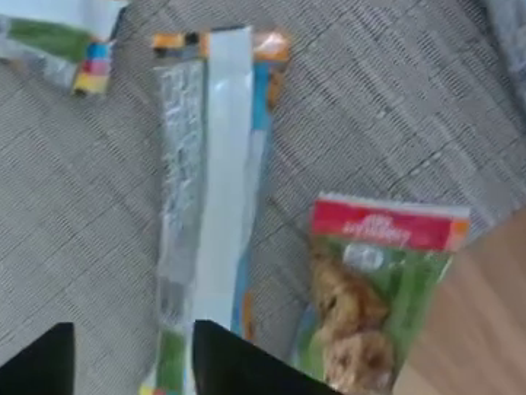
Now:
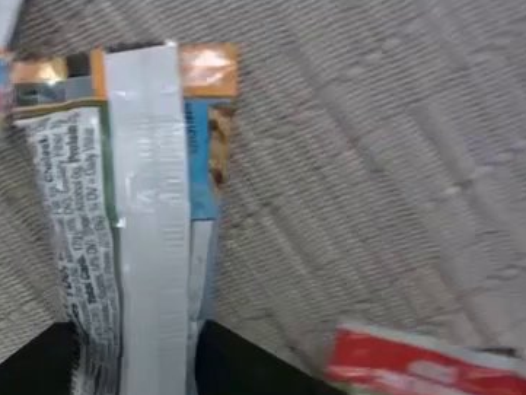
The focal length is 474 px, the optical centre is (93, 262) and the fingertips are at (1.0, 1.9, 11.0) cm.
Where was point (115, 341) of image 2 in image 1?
[195, 205]
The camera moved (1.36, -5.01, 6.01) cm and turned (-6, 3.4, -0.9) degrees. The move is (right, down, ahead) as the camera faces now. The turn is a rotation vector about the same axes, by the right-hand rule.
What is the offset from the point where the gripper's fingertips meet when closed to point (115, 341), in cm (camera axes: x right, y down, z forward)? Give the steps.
Same point in image 1: (195, 205)
Lens distortion: small
Corrected for the turn = (195, 205) rotated by (6, -3.4, 0.9) degrees = (169, 156)
Shift in y = 156 - 341 = -185 px
Pixels from centre = 156 - 262 = -106 px
Depth = (focal length * move down - pixels from centre * move ahead) / shift = (474 * (-5.01) - (-106) * 6.01) / (-185) = (-2374.74 - (-637.06)) / (-185) = -1737.68 / (-185) = 9.4 cm
Right of the camera = (x - centre x) * depth / focal length = (115 - 93) * 9.4 / 474 = 0.4 cm
Down from the camera = (y - centre y) * depth / focal length = (341 - 262) * 9.4 / 474 = 1.6 cm
Offset = (right, down, depth) - fingertips = (0.4, 1.6, 9.4) - (1.0, 1.9, 11.0) = (-0.6, -0.3, -1.6) cm
Would the fingertips close on that exact spot? yes
